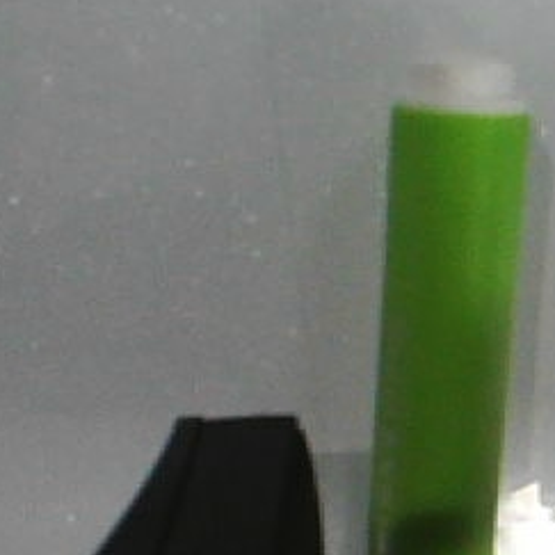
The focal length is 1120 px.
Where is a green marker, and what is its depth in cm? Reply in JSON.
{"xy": [462, 126], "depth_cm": 12.1}
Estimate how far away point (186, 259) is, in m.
0.14
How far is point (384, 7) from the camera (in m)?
0.14
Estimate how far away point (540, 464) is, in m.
0.14
